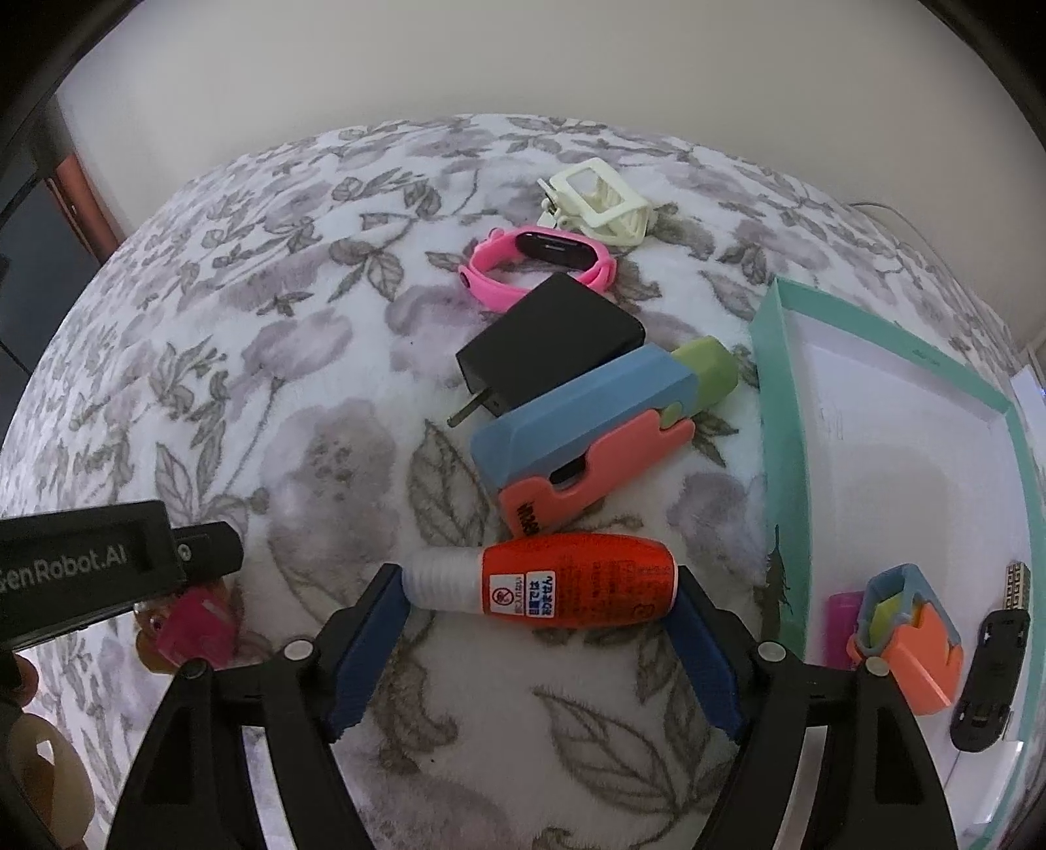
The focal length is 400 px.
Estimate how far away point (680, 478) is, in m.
0.13
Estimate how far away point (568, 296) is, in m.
0.13
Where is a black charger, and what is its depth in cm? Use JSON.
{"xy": [556, 340], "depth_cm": 12.3}
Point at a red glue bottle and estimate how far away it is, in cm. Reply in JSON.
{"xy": [575, 582], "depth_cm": 9.9}
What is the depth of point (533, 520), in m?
0.11
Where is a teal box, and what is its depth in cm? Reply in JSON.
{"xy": [781, 405], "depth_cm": 12.1}
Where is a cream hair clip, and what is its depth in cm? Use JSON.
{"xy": [601, 196], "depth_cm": 17.8}
